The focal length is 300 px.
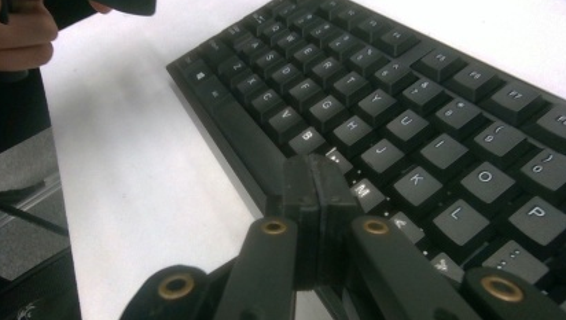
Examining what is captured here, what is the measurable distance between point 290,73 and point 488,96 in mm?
96

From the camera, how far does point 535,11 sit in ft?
0.596

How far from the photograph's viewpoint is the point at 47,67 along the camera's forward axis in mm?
281

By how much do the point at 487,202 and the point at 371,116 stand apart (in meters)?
0.057

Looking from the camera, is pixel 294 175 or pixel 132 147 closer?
pixel 294 175

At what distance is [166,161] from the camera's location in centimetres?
17.9

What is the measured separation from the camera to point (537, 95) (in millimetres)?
122

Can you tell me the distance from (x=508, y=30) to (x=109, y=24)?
1.146 ft

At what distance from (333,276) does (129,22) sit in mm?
325

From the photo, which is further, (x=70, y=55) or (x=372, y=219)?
(x=70, y=55)

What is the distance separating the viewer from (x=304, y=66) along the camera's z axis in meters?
0.170

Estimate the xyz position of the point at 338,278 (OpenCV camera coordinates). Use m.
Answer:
(0.014, 0.030, 0.076)

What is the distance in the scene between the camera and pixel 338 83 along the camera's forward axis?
153mm

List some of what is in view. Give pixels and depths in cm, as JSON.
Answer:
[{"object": "black keyboard", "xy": [415, 110], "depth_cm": 13.6}]

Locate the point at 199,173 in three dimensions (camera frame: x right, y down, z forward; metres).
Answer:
(-0.047, 0.008, 0.168)

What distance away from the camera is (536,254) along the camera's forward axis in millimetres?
95

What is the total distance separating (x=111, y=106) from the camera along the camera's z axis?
8.77 inches

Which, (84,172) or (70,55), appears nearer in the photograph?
(84,172)
